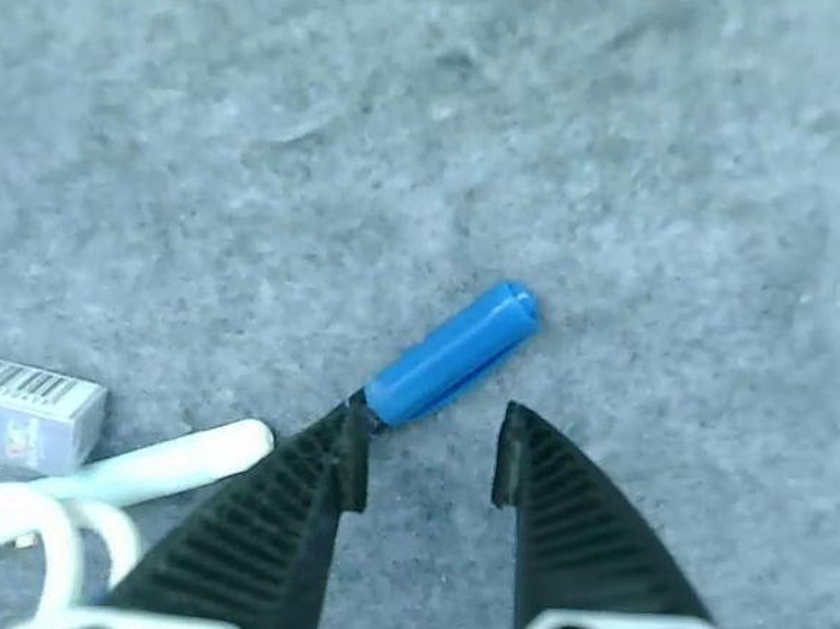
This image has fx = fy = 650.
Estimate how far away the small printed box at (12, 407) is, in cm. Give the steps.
True span ≈ 2.3 cm
Endpoints: (0, 462), (23, 365)
Span in the image = √((23 − 0)² + (462 − 365)²) = 100 px
Distance = focal length × true span / span in the image = 650 × 2.3 / 100 = 14.9 cm
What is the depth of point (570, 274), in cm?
14.3
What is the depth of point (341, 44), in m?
0.129
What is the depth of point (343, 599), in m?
0.185
